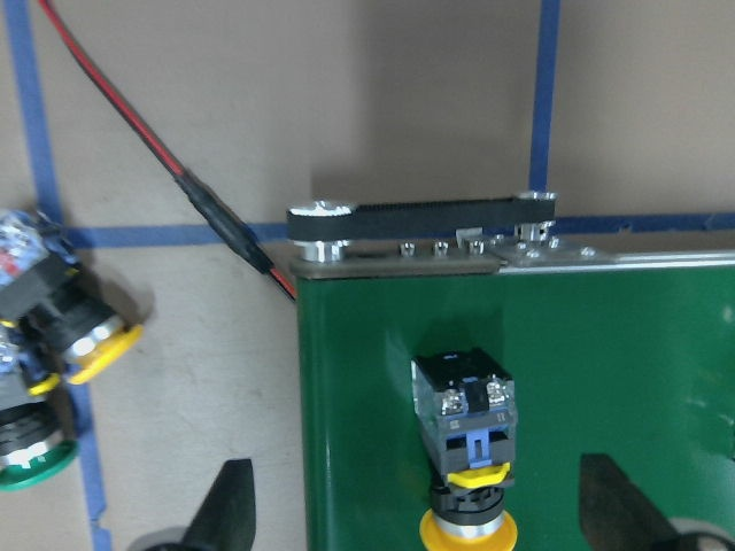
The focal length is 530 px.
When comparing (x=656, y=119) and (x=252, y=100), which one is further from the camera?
(x=656, y=119)

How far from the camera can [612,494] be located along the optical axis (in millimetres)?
124

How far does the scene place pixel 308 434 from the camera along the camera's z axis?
0.22 metres

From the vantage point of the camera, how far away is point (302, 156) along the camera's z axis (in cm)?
26.0

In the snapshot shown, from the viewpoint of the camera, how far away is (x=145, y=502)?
29.0 centimetres

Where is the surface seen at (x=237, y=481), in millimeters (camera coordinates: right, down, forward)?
(-33, 51, 132)

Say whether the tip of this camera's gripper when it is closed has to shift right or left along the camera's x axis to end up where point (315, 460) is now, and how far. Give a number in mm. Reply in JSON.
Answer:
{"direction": "left", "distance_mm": 36}

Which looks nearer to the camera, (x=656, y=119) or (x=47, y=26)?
(x=47, y=26)

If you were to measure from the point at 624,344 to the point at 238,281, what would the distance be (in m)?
0.18

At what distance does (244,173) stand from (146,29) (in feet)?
0.24

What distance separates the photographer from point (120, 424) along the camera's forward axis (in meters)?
0.28

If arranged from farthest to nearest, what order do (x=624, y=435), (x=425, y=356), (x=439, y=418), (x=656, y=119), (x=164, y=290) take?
1. (x=656, y=119)
2. (x=164, y=290)
3. (x=624, y=435)
4. (x=425, y=356)
5. (x=439, y=418)

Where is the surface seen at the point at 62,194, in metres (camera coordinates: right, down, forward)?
(-0.143, -0.039, 0.247)

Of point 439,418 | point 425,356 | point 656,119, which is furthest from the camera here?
point 656,119

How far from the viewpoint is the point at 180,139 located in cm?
24.9

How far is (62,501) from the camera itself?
0.28m

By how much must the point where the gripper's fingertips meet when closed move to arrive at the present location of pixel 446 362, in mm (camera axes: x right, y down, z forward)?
(18, -24, 53)

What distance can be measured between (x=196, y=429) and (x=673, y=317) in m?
0.24

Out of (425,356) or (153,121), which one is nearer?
(425,356)

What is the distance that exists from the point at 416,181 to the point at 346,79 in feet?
0.20

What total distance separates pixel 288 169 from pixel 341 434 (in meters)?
0.13

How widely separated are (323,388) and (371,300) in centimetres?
4.1

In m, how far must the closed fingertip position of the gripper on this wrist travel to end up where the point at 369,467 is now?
0.07

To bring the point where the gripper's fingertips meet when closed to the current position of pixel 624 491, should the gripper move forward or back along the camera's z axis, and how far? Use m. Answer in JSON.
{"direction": "back", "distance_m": 0.039}

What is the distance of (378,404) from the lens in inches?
8.64

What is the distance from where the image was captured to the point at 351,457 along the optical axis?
22.3 cm

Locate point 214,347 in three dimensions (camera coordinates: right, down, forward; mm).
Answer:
(-81, 36, 276)
